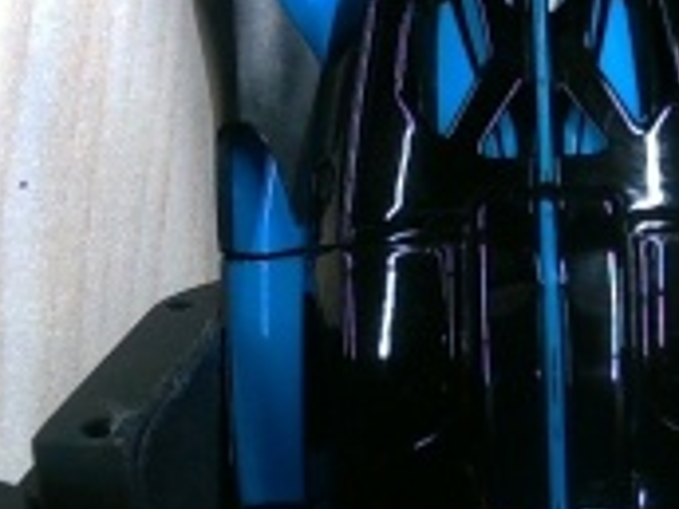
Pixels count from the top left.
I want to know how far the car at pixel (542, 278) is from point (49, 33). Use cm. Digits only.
7.7

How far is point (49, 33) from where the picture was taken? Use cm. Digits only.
11.3

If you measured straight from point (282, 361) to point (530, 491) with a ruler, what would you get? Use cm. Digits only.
2.4

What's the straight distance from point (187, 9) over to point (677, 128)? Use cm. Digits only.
6.7

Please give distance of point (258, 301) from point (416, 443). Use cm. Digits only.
1.8

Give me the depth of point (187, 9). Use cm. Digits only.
11.0

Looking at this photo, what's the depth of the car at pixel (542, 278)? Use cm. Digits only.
6.3

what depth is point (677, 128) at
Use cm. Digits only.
6.4

